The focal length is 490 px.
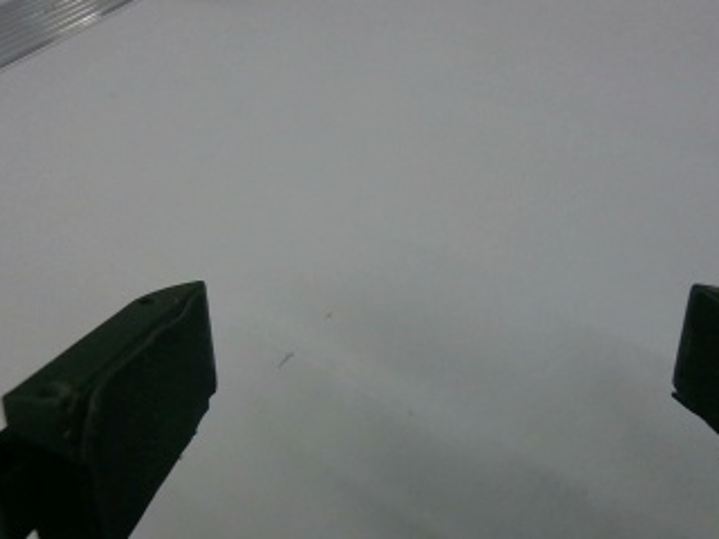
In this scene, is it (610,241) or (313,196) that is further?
(313,196)

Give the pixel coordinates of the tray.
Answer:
(1, 39)

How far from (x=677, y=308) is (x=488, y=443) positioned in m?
0.071

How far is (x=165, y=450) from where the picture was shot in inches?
2.90

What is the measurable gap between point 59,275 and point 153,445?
147mm

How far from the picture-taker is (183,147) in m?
0.231

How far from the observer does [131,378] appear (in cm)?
6.7

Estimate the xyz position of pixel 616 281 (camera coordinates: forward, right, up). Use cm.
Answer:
(14.7, 8.1, -0.4)

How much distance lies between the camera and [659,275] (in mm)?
146

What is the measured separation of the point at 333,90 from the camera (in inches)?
9.54

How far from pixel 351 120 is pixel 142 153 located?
0.098 metres

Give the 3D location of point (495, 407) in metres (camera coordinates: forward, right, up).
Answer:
(0.129, 0.037, -0.037)

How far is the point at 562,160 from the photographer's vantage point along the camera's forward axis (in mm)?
185

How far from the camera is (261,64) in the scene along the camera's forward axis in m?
0.270

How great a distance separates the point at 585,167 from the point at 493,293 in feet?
0.230

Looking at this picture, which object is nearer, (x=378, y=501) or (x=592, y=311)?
(x=378, y=501)

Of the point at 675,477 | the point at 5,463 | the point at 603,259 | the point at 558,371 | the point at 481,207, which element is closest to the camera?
the point at 5,463

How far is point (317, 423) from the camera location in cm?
13.6
